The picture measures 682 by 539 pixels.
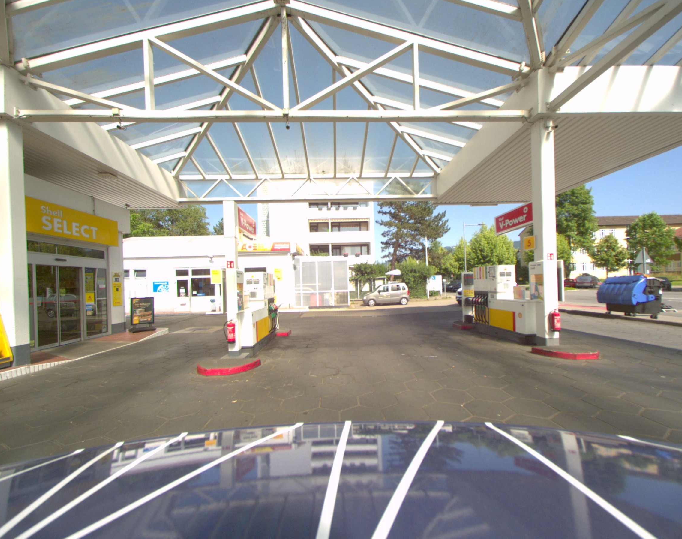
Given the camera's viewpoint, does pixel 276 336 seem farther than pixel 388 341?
Yes

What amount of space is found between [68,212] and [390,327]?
405 inches

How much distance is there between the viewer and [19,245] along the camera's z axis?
5708 mm

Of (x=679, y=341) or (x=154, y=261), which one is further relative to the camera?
(x=154, y=261)

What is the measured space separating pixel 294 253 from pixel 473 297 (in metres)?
11.6

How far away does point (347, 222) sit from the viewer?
3191cm

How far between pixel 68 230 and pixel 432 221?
95.7 ft

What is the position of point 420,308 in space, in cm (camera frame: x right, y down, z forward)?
(490, 243, 1643)

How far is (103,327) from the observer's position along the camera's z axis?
8.71 metres

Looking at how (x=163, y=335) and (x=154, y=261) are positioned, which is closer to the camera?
(x=163, y=335)

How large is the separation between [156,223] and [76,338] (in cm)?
3588

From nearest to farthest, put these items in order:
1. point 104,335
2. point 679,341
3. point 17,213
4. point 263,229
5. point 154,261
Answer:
point 17,213 < point 679,341 < point 104,335 < point 154,261 < point 263,229

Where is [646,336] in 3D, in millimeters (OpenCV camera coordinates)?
(8239, 1809, 7003)

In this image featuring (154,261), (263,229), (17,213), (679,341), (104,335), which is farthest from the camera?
(263,229)

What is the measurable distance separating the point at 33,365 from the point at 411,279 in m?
20.7

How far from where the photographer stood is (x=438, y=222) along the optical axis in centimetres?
3023

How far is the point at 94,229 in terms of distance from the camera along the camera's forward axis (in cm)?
822

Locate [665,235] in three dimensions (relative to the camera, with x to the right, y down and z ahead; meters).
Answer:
(57.12, -5.89, 46.52)

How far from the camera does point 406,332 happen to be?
9.08 meters

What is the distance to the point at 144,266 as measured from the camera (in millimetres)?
17700

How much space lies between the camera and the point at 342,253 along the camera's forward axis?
105ft

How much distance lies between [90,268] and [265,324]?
575cm

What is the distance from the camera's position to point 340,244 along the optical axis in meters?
31.1
